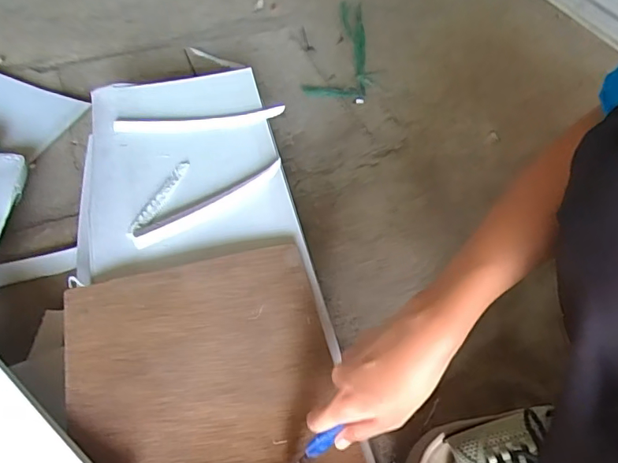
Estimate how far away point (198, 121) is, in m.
0.604
